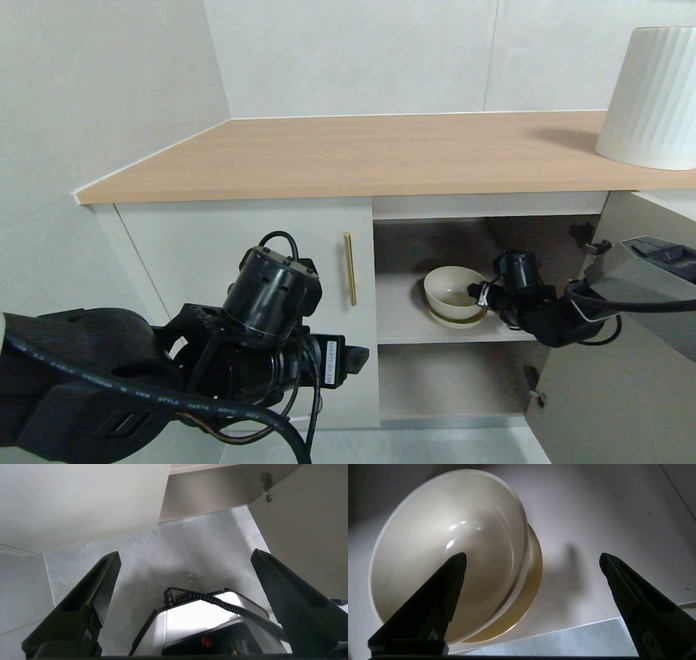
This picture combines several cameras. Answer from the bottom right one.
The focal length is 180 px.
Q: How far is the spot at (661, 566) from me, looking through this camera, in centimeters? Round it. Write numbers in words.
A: Seventeen centimetres.
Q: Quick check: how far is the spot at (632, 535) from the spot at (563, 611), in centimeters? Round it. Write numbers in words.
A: Eleven centimetres.
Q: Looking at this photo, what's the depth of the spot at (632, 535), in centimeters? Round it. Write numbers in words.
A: Nineteen centimetres.
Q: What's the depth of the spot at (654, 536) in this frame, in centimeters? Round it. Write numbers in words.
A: Eighteen centimetres.
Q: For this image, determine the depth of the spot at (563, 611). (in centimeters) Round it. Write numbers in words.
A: Nineteen centimetres.
